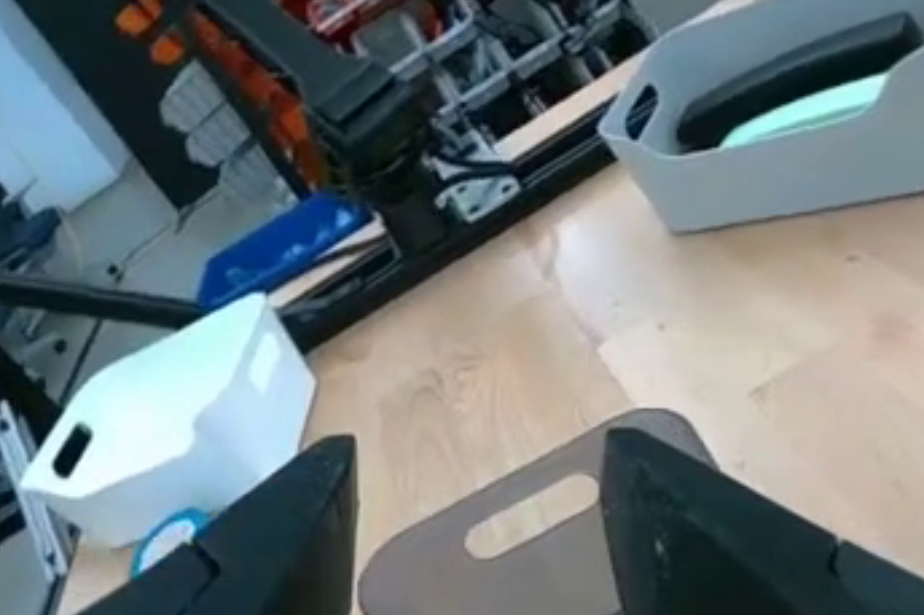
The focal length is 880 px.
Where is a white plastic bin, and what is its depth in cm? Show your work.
Position in the image: (237, 377)
Edges: (44, 499), (304, 366)
Size in pixels = √((304 - 44)² + (499 - 366)²) = 292 px
Actual size ≈ 20.5 cm
Distance = focal length · actual size / size in pixels = 880 · 20.5 / 292 = 61.8 cm
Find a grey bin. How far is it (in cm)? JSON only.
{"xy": [906, 149], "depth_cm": 43.6}
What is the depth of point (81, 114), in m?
4.805
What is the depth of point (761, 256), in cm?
48.7
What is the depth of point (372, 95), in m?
0.642
